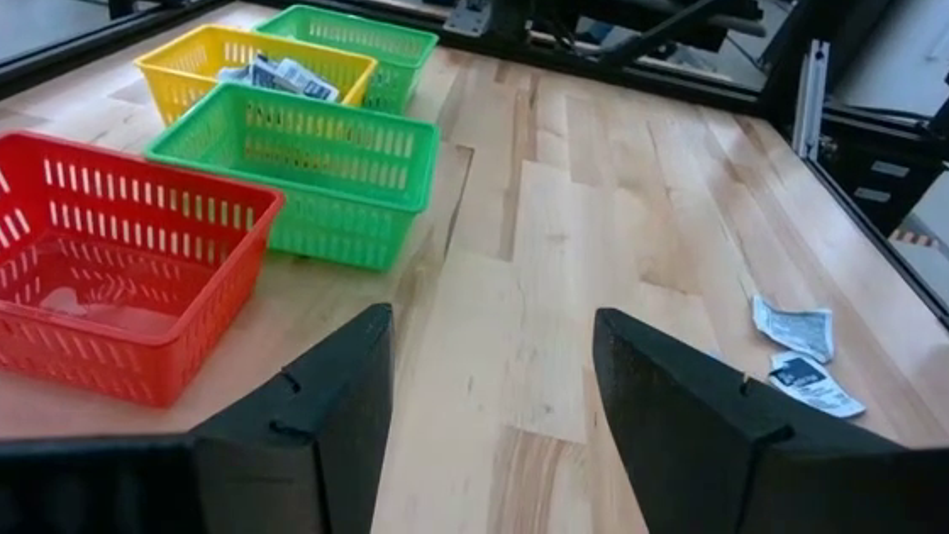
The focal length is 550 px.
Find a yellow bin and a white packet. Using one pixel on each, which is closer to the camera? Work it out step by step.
Yellow bin: at (180, 92), depth: about 41.3 cm
White packet: at (802, 329), depth: about 37.1 cm
Depths: 37.1 < 41.3
Closer: white packet
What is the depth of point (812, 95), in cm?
64.2
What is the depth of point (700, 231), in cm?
45.4
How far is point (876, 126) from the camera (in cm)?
67.4
